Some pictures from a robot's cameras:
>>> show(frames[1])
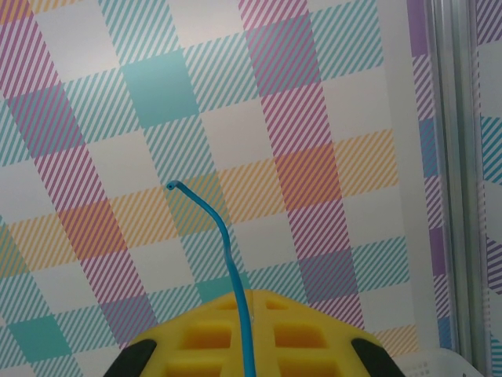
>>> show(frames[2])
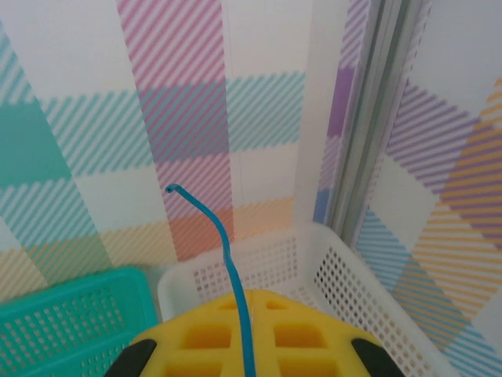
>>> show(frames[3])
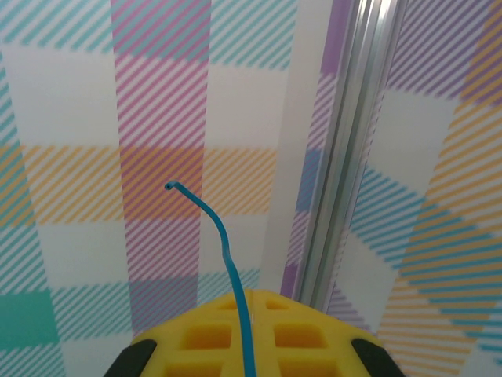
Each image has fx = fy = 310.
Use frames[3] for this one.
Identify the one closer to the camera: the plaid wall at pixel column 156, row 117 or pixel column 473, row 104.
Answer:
pixel column 473, row 104
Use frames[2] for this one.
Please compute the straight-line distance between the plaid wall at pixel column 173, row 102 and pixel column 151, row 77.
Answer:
31 mm
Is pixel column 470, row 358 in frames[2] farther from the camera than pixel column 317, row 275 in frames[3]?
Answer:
no
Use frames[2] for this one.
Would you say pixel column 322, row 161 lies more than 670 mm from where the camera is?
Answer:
no
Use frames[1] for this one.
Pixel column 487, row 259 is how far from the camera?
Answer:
454 mm
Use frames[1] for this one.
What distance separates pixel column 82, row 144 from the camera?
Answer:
450 mm
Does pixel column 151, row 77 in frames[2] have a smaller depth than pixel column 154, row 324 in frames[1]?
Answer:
yes
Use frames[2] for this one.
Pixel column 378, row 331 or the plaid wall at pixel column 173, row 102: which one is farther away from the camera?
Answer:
pixel column 378, row 331
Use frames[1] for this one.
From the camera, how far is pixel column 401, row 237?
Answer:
493 mm
